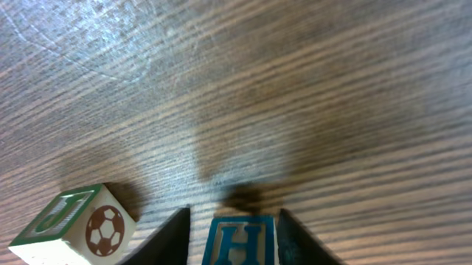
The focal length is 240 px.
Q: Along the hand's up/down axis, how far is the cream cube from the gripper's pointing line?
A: 0.6 cm down.
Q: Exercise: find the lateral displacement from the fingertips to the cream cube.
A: 6.2 cm left.
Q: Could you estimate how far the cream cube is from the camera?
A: ~9.5 cm.
